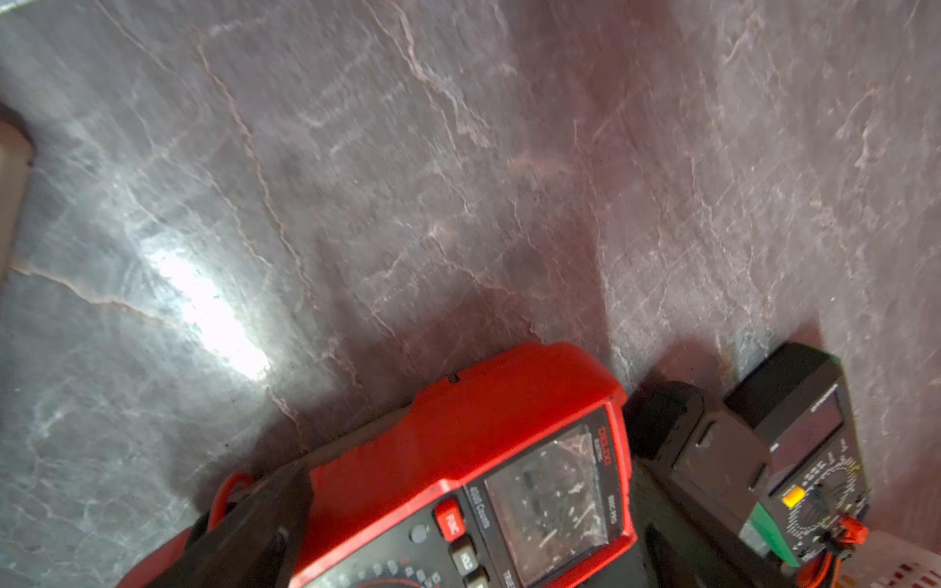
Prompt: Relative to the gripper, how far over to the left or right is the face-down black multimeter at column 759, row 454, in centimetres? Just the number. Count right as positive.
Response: 13.7

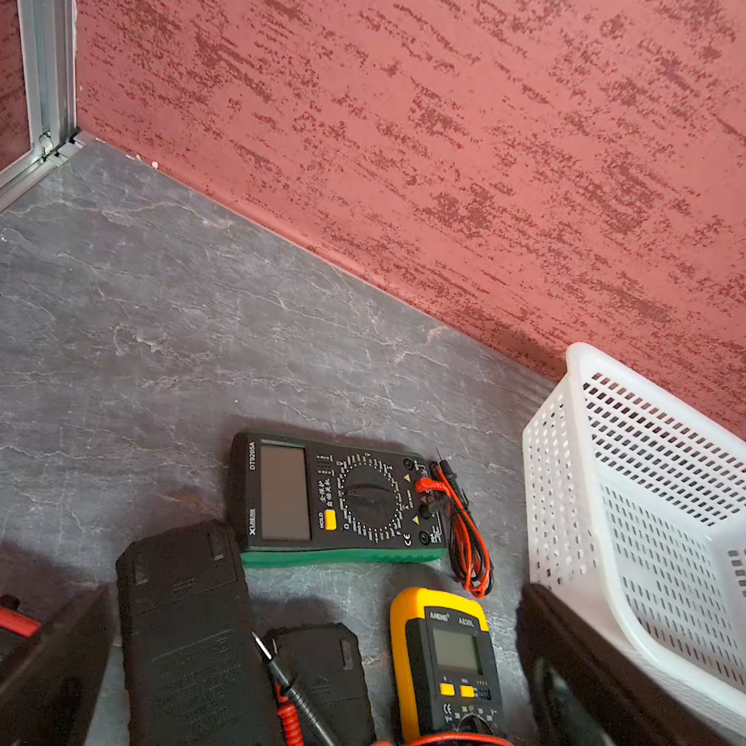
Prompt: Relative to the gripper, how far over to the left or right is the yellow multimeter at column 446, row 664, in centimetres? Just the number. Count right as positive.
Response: 8.5

